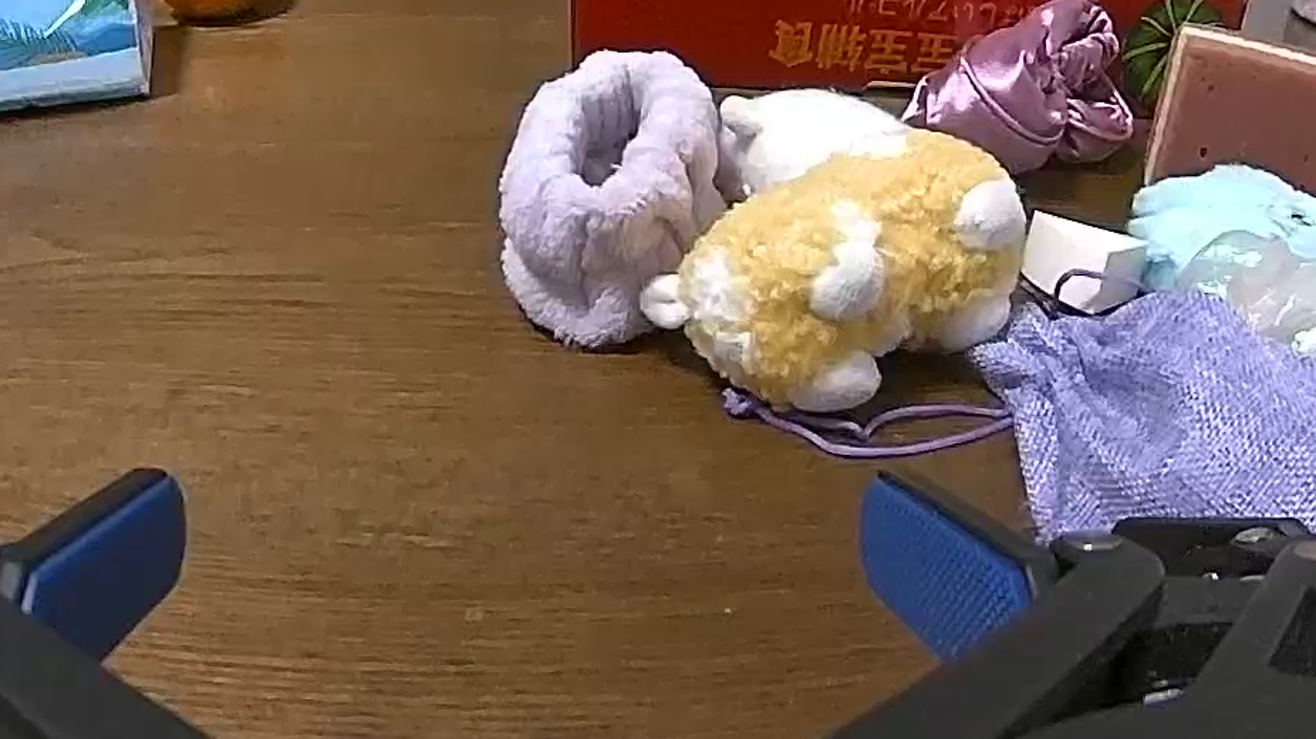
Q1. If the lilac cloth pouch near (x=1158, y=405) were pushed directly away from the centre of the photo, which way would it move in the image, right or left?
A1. right

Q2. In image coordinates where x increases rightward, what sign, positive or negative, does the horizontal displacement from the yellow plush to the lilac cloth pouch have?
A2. positive

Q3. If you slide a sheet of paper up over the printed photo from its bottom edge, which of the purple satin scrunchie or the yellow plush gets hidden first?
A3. the yellow plush

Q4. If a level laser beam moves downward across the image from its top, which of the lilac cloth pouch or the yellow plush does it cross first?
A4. the yellow plush

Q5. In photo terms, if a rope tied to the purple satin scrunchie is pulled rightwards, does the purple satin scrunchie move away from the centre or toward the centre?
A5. away from the centre

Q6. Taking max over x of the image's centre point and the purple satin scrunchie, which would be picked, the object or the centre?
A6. the object

